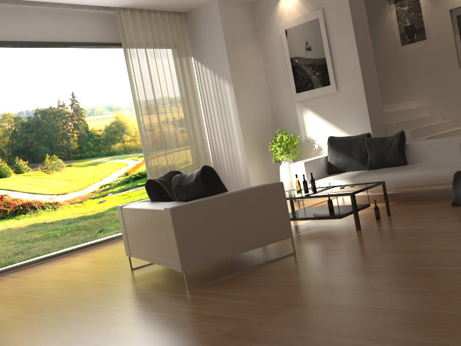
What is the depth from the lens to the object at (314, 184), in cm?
666.8
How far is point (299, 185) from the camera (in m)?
6.663
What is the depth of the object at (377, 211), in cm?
633.2
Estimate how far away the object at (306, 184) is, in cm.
663.1
